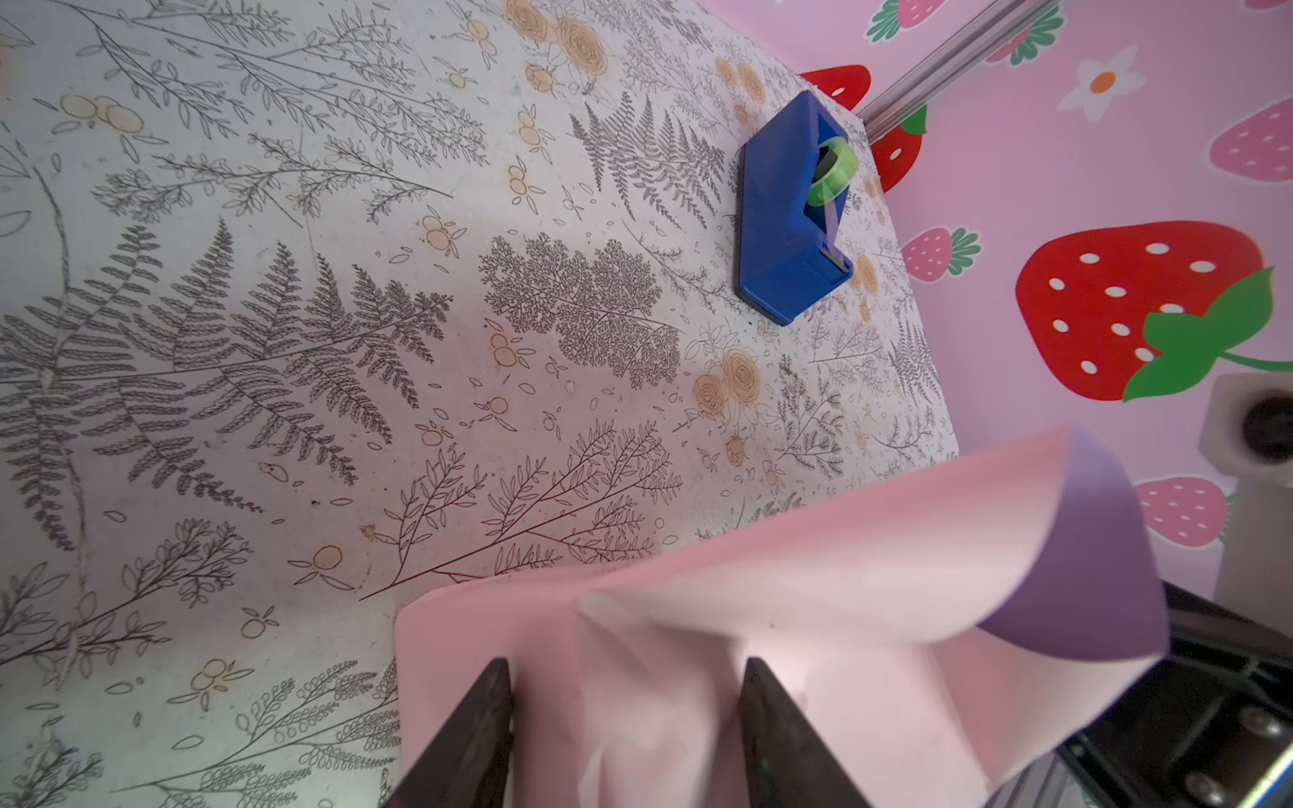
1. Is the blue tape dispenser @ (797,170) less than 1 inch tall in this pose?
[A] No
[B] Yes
[A] No
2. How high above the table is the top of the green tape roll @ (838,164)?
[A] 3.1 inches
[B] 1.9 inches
[A] 3.1 inches
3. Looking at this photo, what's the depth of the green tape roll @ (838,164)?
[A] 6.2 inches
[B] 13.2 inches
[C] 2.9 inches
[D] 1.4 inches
[B] 13.2 inches
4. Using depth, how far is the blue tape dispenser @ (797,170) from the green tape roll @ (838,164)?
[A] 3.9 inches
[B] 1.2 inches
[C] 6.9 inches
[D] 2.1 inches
[B] 1.2 inches
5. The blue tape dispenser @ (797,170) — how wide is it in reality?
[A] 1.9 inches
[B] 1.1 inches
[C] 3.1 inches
[C] 3.1 inches
